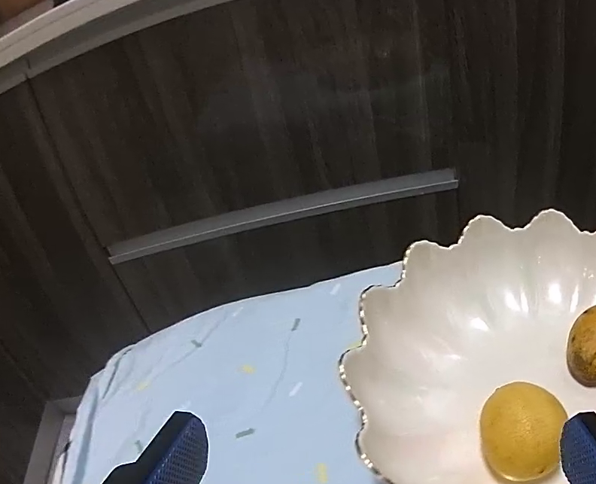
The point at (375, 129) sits 642 mm from the camera.
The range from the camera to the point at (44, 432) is 920 mm.
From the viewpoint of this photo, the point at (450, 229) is 738 mm away.
